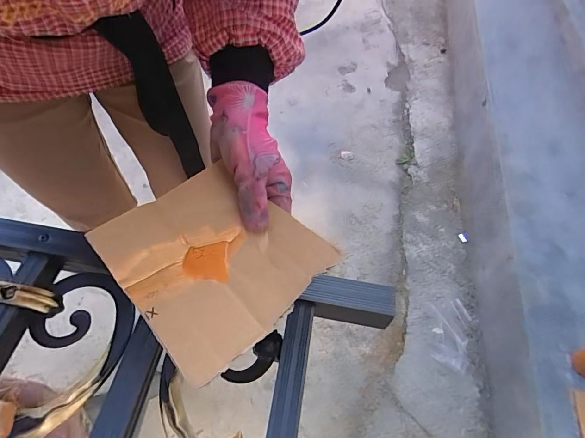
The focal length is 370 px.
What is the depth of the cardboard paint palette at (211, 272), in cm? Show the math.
Endpoints: (174, 363), (336, 247)
Real span ≈ 16.0 cm
Span in the image = √((336 - 174)² + (363 - 247)²) = 199 px
Distance from the camera = focal length × real span / span in the image = 370 × 16.0 / 199 = 29.7 cm
